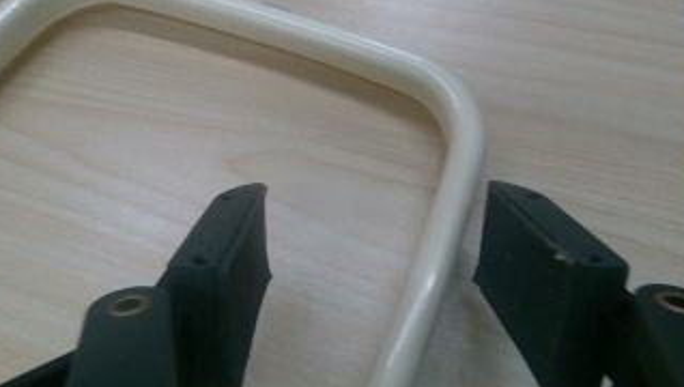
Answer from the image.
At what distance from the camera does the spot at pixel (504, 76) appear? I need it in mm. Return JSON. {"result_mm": 147}
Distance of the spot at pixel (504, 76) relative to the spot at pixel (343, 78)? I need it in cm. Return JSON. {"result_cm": 5.1}
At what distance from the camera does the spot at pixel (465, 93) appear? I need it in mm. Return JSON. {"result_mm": 132}
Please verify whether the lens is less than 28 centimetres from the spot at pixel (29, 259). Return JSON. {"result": true}
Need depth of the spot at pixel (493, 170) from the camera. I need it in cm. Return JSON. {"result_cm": 13.3}
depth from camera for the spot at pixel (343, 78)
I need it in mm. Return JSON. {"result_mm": 149}
